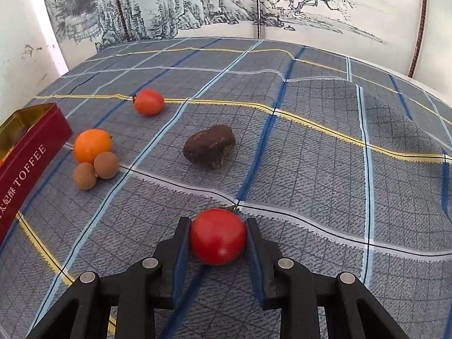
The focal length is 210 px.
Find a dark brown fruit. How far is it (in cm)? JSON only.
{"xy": [207, 148], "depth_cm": 15.0}
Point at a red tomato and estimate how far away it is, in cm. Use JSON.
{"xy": [218, 232], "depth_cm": 10.3}
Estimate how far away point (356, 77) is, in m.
0.284
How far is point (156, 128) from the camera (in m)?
0.217
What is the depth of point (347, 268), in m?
0.104
